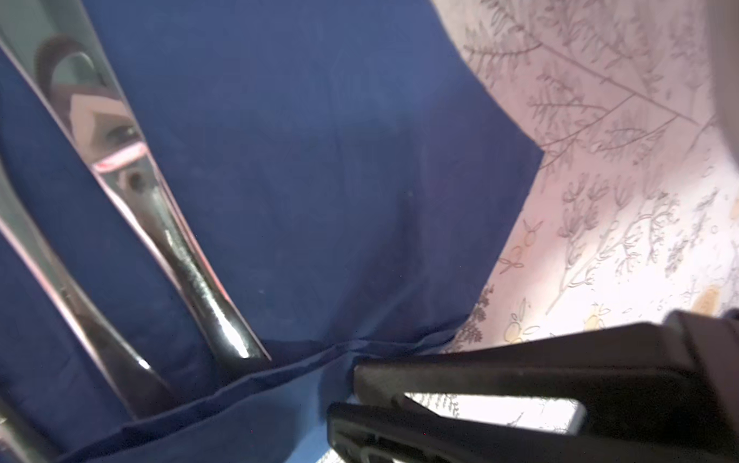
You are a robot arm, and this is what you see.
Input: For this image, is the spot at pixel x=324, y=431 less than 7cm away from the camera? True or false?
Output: false
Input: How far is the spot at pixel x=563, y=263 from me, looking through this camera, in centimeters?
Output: Maybe 17.3cm.
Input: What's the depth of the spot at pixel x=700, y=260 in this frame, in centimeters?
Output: Maybe 25.4cm.
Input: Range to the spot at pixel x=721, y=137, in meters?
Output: Estimated at 0.225m.
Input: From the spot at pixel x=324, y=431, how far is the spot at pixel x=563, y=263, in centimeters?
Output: Best guess: 12.5cm.
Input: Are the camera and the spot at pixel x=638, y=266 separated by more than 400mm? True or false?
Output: false
